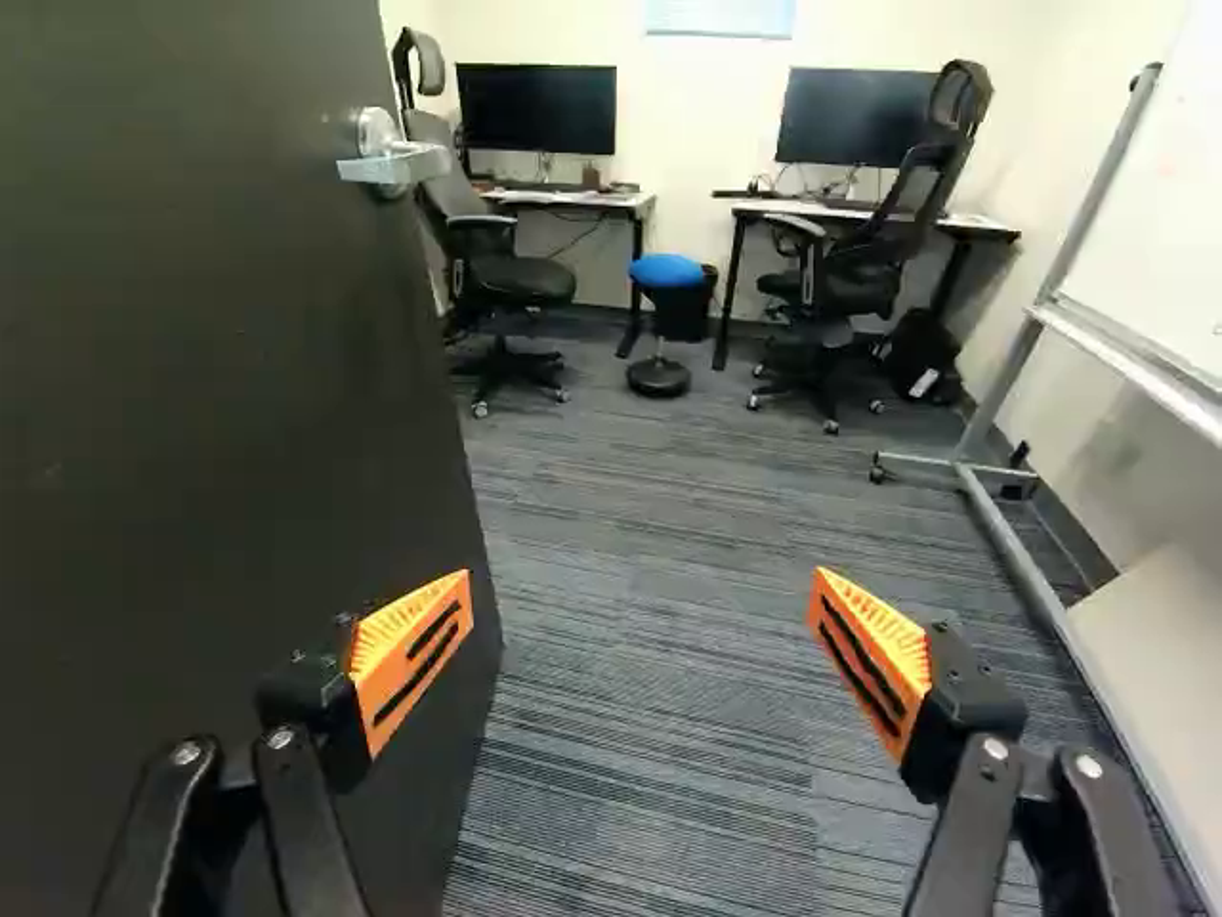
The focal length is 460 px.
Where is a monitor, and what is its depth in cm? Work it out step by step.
Pixel: (520, 106)
Edge pixels: (462, 107), (614, 110)
Span in pixels = sqrt((614 - 462)^2 + (110 - 107)^2) = 152 px
Real span ≈ 78.8 cm
Depth = focal length * real span / span in pixels = 460 * 78.8 / 152 = 238.5 cm
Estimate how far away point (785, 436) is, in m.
1.96
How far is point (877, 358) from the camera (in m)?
2.62
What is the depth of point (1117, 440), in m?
1.31
